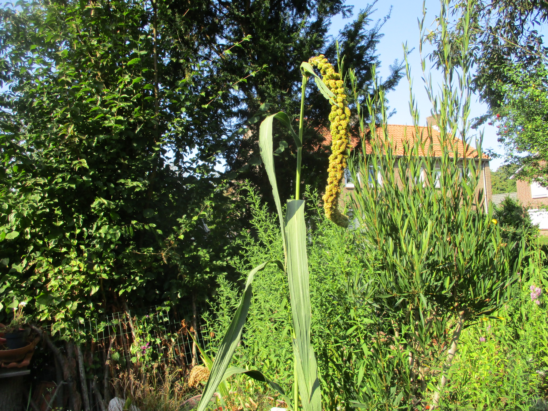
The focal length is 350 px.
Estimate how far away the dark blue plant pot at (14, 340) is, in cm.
269.3
